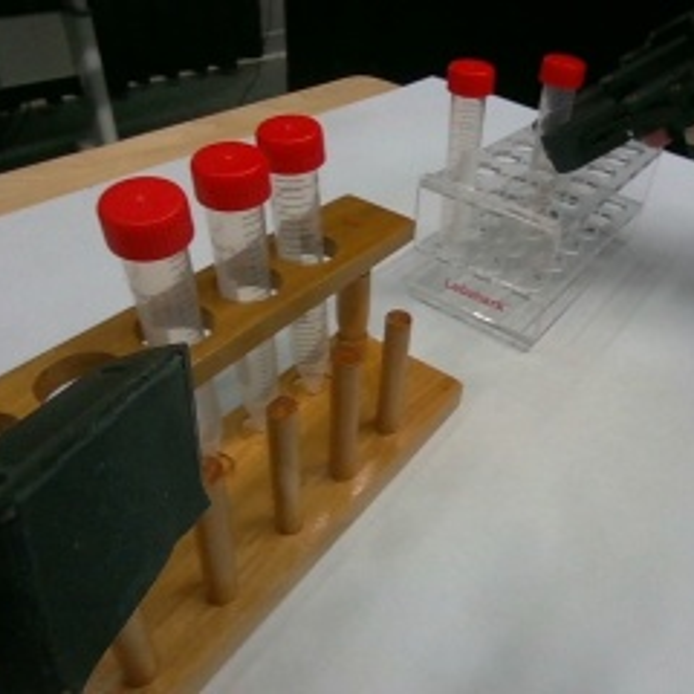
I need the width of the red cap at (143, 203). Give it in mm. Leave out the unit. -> 19
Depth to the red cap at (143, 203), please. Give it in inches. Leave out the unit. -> 5.9
